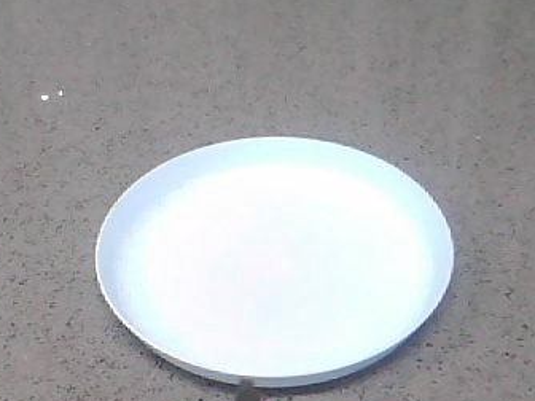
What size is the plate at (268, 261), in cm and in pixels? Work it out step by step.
Real span ≈ 18.1 cm
Edge pixels: (96, 261), (452, 261)
Span in pixels = 452 − 96 = 356 px
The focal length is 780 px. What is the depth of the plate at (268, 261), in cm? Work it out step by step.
Distance from the camera = focal length × real span / span in pixels = 780 × 18.1 / 356 = 39.7 cm
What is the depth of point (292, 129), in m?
0.517
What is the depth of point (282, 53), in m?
0.590
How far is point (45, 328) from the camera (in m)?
0.398
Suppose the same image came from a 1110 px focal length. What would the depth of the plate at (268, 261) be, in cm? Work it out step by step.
Distance from the camera = focal length × real span / span in pixels = 1110 × 18.1 / 356 = 56.4 cm
